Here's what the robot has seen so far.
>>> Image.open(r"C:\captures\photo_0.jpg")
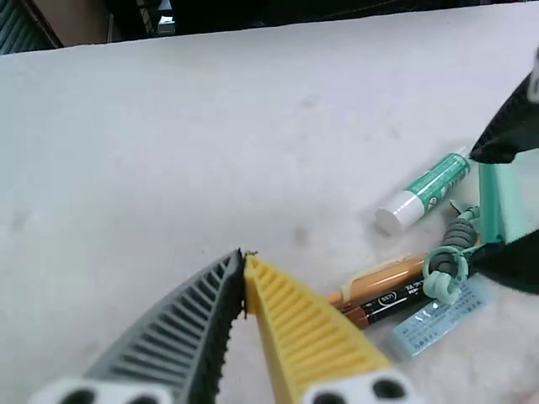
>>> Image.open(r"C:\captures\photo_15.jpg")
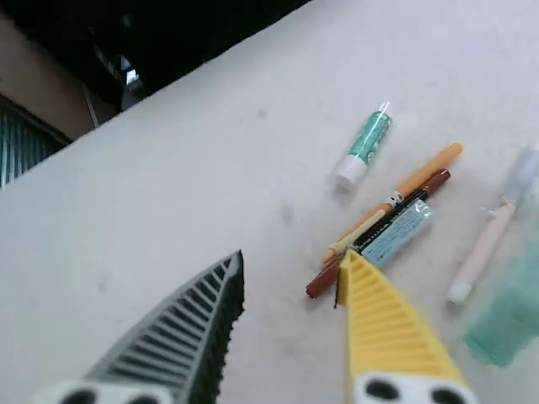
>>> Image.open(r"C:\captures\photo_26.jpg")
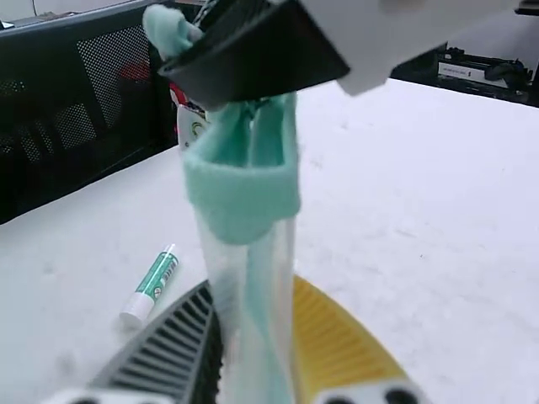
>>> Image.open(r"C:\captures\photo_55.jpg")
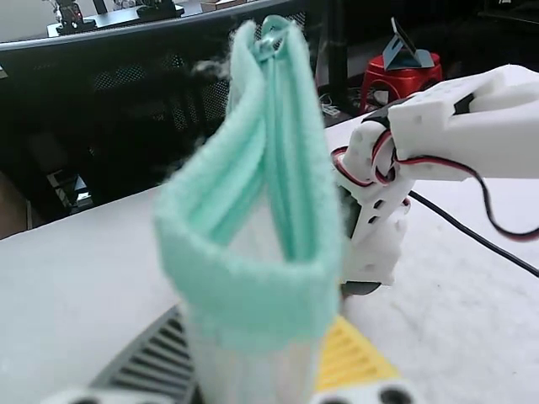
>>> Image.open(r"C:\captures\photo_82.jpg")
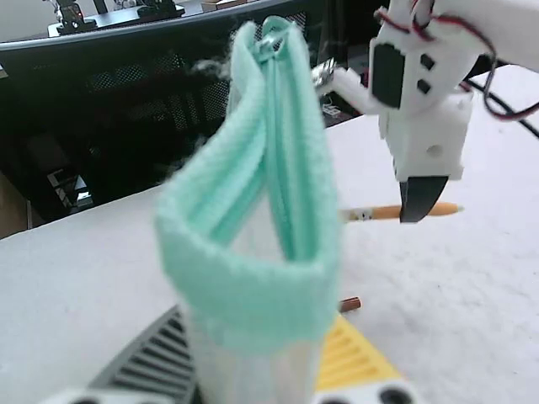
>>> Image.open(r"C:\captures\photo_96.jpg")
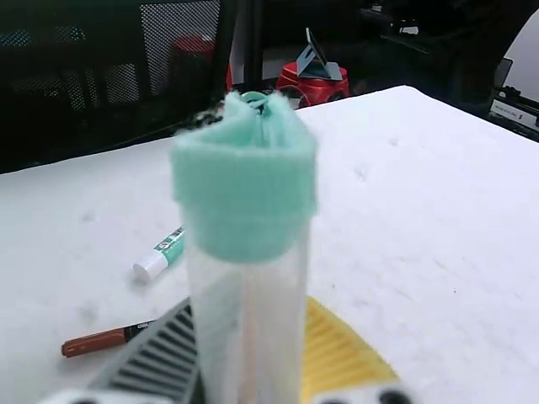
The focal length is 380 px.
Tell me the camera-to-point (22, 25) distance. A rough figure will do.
Point (22, 25) sits about 43 cm away.
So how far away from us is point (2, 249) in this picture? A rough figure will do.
It's roughly 34 cm from the lens.
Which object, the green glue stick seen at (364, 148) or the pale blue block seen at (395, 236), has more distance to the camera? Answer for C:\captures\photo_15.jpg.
Probably the green glue stick.
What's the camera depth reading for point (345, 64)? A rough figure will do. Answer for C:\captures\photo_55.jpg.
Close to 225 cm.
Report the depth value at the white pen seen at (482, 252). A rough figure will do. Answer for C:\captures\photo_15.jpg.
I'd estimate 25 cm.
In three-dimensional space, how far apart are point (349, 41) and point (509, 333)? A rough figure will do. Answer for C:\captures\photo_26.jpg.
That's roughly 27 cm.
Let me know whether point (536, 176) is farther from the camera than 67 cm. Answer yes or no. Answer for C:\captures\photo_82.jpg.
No
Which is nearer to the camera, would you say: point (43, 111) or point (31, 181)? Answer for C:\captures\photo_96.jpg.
Point (31, 181).
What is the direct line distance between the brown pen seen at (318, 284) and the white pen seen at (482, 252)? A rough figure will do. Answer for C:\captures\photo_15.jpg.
Somewhere around 11 cm.
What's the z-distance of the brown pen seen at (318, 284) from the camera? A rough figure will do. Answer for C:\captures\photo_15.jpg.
About 27 cm from the camera.
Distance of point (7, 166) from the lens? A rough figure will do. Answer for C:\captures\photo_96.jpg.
58 cm or so.
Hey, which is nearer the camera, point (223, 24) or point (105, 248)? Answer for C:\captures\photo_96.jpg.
The closer one is point (105, 248).
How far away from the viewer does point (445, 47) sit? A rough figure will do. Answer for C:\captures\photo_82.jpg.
Roughly 20 cm.
